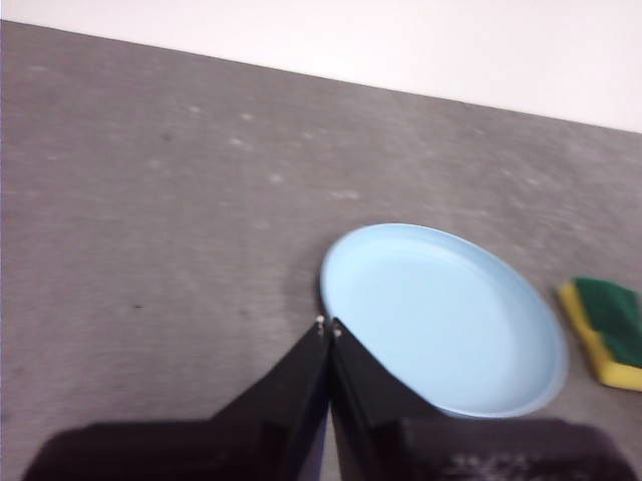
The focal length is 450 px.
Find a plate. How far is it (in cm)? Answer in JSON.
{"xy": [457, 326], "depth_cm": 38.9}
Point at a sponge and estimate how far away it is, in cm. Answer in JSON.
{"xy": [603, 310], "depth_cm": 41.9}
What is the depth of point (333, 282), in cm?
36.8
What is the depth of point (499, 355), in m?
0.374
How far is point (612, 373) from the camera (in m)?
0.375
